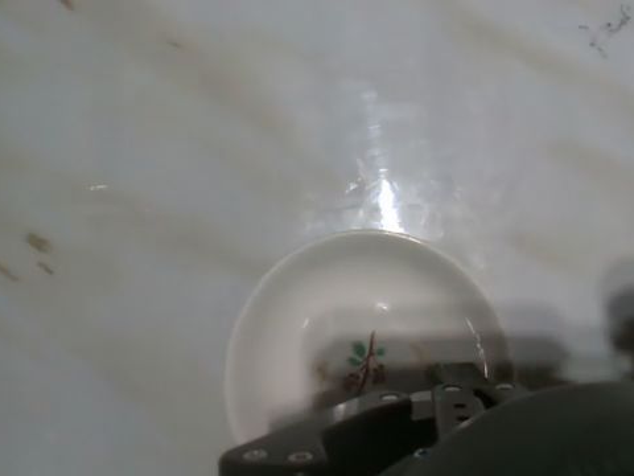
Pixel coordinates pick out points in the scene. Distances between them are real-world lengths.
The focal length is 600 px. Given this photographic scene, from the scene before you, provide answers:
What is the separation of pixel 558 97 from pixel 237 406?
171mm

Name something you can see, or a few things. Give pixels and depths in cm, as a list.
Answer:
- plate [366,329]: 22.6 cm

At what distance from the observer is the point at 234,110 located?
0.789ft

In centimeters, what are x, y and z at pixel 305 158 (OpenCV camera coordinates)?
(-0.4, -3.2, 23.6)

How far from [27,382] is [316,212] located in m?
0.129

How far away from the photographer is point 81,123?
0.245 meters

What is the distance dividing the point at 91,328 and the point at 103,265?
0.025 meters

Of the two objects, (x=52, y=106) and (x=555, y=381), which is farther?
(x=52, y=106)

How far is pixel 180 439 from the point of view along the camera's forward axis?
23.1cm

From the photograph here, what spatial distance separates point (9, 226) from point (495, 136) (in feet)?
0.636

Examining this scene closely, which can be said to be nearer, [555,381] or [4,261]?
[555,381]

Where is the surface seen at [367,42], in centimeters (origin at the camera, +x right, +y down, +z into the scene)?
(2.0, -7.8, 23.8)

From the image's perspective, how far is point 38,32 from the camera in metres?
0.250

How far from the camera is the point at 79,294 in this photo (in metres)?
0.239

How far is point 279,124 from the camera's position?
0.238 m

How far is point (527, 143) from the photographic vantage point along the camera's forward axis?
229 mm

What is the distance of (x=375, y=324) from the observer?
226 millimetres
